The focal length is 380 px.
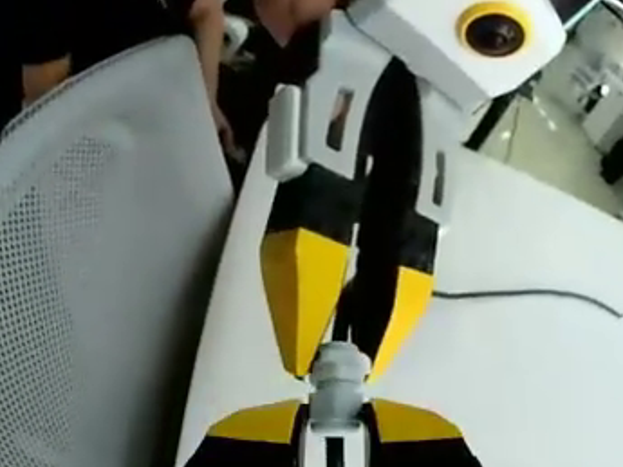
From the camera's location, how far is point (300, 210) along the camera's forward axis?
118 mm

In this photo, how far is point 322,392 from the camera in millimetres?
116

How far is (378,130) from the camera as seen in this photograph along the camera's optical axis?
0.168m

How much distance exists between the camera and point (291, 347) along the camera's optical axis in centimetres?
12.0

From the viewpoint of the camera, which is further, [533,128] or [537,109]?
[537,109]

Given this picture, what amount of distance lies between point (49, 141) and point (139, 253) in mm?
109

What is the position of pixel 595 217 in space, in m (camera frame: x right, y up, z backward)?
(0.570, 0.026, -0.617)

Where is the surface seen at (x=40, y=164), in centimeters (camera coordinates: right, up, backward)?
(-15.6, 3.7, -17.6)

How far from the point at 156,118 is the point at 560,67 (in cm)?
539.6

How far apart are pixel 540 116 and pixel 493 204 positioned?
131.75 inches

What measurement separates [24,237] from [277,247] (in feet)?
0.512

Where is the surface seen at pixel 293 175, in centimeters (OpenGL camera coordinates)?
(-0.6, 1.9, -12.5)

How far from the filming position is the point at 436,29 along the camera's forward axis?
0.114 metres

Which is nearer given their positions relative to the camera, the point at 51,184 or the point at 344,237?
the point at 344,237

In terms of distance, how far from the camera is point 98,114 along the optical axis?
0.692 ft

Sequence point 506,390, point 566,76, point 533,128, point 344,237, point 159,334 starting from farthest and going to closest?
1. point 566,76
2. point 533,128
3. point 506,390
4. point 159,334
5. point 344,237

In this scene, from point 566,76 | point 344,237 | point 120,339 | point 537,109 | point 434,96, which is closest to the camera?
point 344,237

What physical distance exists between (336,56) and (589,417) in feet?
1.543

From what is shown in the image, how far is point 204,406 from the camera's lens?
0.809ft

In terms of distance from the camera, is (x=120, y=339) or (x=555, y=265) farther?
(x=555, y=265)

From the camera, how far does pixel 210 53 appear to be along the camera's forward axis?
0.764 m

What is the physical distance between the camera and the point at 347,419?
110 millimetres

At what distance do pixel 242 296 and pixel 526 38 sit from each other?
0.894ft
